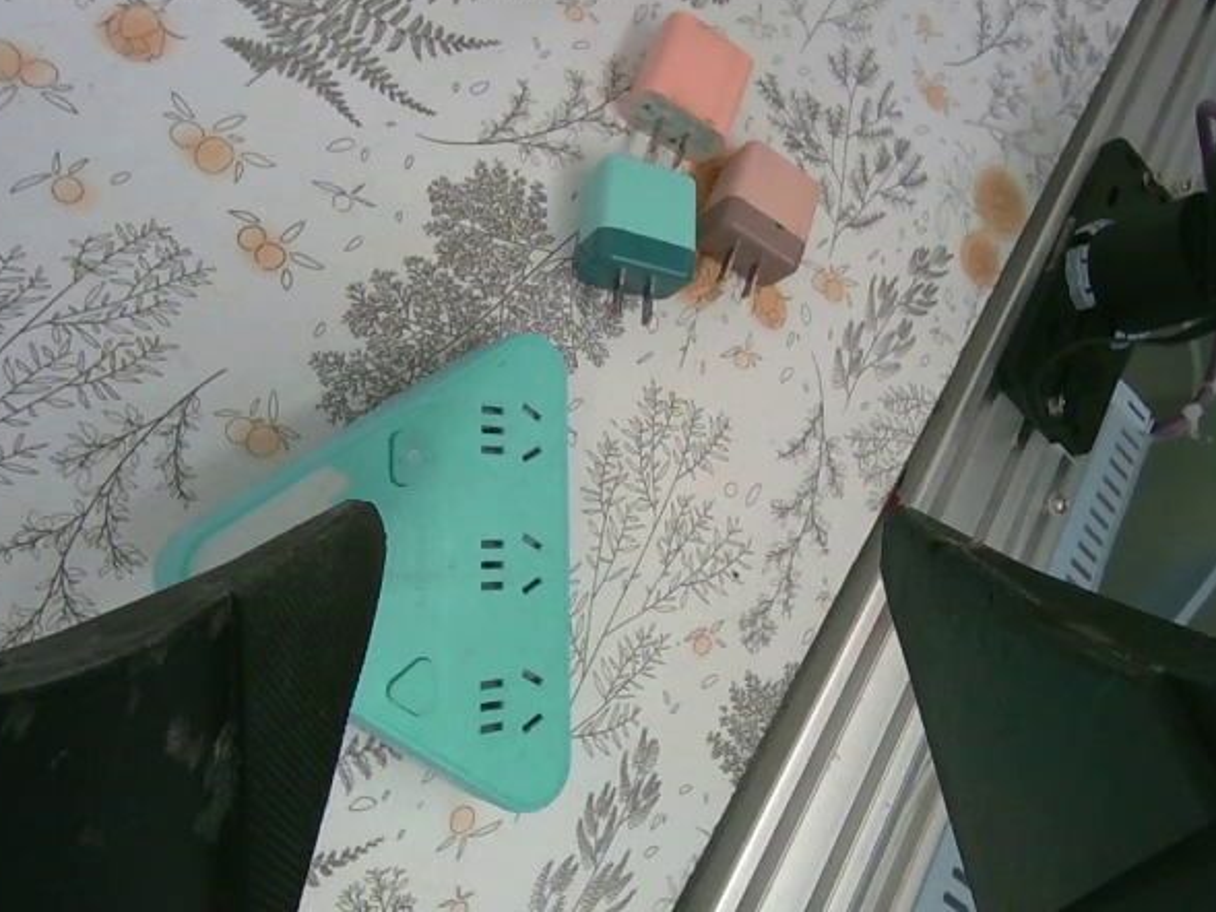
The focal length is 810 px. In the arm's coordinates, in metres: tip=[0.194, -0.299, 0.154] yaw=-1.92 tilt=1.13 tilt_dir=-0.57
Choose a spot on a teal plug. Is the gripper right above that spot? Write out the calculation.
Teal plug: at (636, 205)
Spot straight below the gripper: (477, 548)
Error right in the picture: about 0.056 m
Error up in the picture: about 0.128 m
Picture right, in the arm's axes = (cos(yaw), sin(yaw)) = (cos(-1.92), sin(-1.92)) = (-0.342, -0.940)
Picture up, in the arm's axes = (-sin(yaw), cos(yaw)) = (0.940, -0.342)
Move = error right * picture right + error up * picture up = 0.056 * (-0.342, -0.940) + 0.128 * (0.940, -0.342) = (0.101, -0.096) m
Target = tip + move = (0.194, -0.299) + (0.101, -0.096) = (0.295, -0.395) m
Distance to move = sqrt(0.101^2 + (-0.096)^2) = 0.139 m
Lined up (within 0.02 m)? 0.139 >= 0.02, so no
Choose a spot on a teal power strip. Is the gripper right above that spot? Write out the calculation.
Teal power strip: at (461, 467)
Spot straight below the gripper: (477, 548)
Error right in the picture: about -0.007 m
Error up in the picture: about 0.024 m
Picture right, in the arm's axes = (cos(yaw), sin(yaw)) = (cos(-1.92), sin(-1.92)) = (-0.342, -0.940)
Picture up, in the arm's axes = (-sin(yaw), cos(yaw)) = (0.940, -0.342)
Move = error right * picture right + error up * picture up = -0.007 * (-0.342, -0.940) + 0.024 * (0.940, -0.342) = (0.025, -0.002) m
Target = tip + move = (0.194, -0.299) + (0.025, -0.002) = (0.219, -0.301) m
Distance to move = sqrt(0.025^2 + (-0.002)^2) = 0.025 m
Lined up (within 0.02 m)? 0.025 >= 0.02, so no
